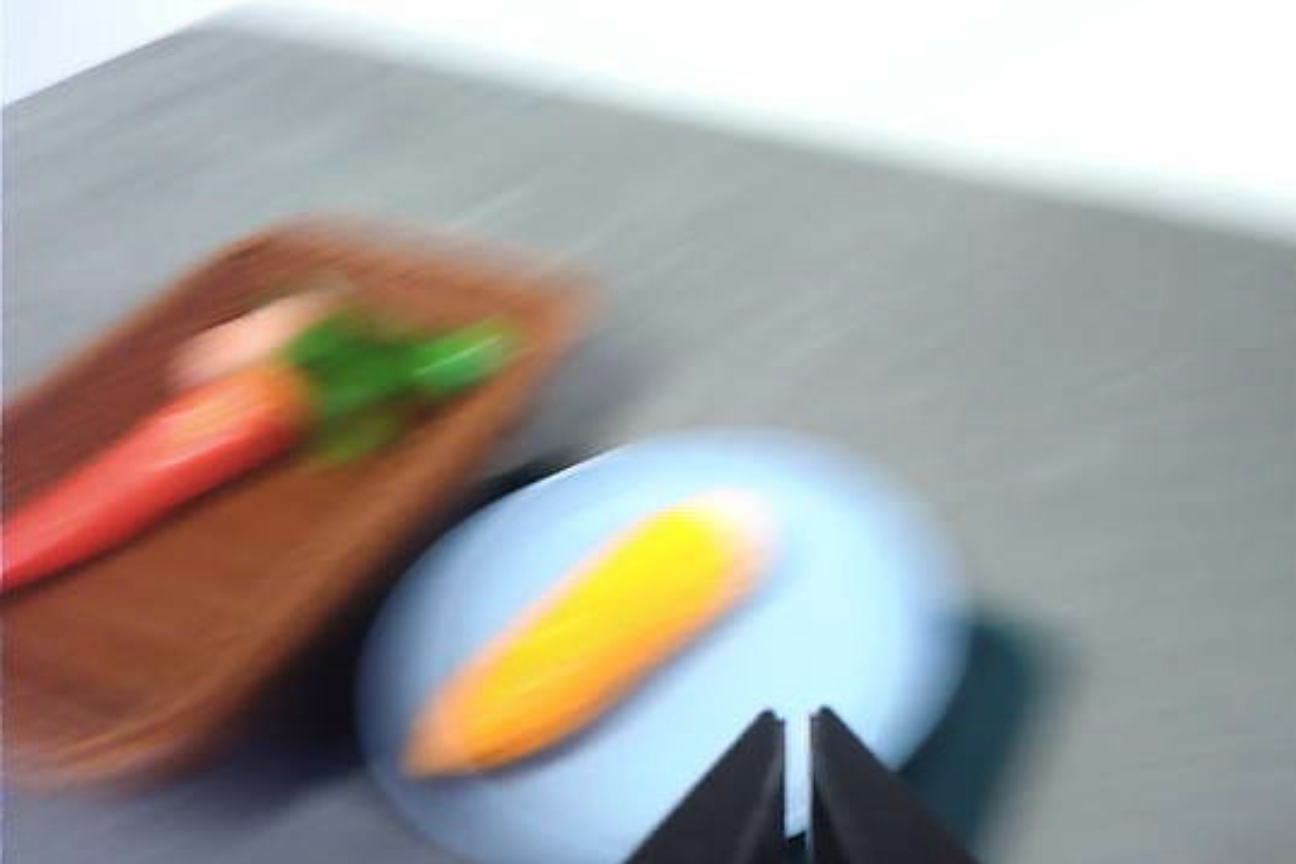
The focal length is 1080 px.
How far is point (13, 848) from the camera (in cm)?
37.1
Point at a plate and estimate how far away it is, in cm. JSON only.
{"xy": [857, 631], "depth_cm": 42.9}
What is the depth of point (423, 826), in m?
0.38
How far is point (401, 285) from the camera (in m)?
0.55
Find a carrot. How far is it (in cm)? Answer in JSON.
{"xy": [146, 471], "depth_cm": 44.8}
